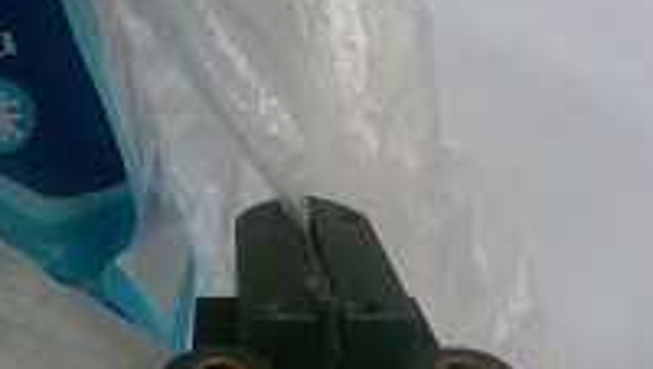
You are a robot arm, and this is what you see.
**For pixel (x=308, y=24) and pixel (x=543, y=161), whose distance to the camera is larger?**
Pixel (x=543, y=161)

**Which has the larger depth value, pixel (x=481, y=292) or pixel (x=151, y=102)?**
Pixel (x=481, y=292)

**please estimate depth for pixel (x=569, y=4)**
Roughly 0.322 meters

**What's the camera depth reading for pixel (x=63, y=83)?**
Roughly 0.118 meters

